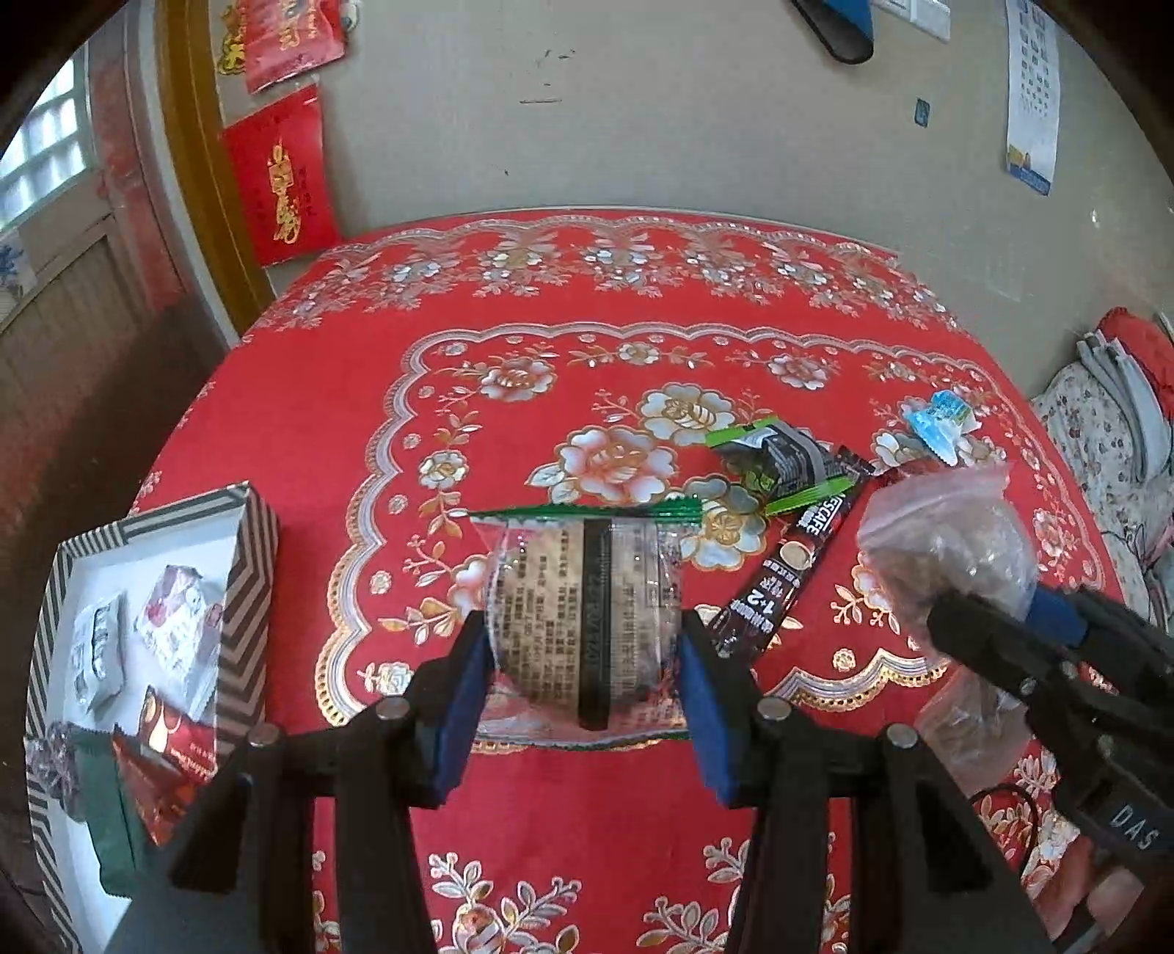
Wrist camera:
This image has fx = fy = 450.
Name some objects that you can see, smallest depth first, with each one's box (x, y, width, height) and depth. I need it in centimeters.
1. striped box: [25, 483, 254, 471], 13.1 cm
2. black coffee stick packet: [708, 447, 165, 219], 17.5 cm
3. green and black snack packet: [706, 417, 148, 99], 19.8 cm
4. blue candy wrapper: [905, 390, 73, 77], 23.4 cm

